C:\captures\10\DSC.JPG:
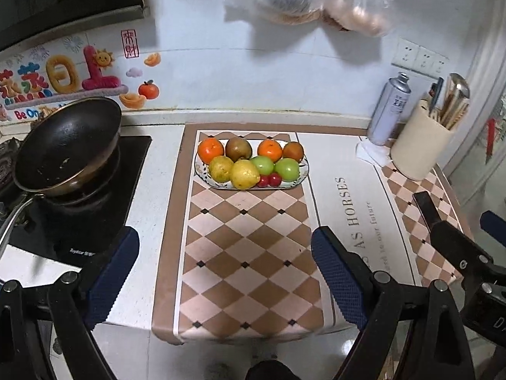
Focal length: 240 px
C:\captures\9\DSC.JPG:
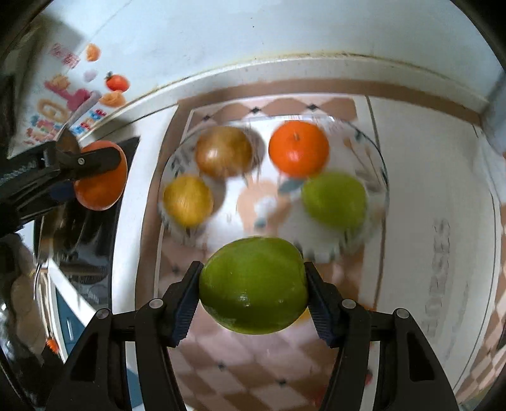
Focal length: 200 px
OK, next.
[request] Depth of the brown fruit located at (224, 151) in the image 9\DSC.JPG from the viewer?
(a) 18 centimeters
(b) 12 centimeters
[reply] a
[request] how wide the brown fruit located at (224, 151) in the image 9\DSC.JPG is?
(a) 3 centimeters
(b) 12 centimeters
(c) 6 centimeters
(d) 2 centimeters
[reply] c
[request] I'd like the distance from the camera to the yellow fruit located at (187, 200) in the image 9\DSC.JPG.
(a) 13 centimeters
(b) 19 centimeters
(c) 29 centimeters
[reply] b
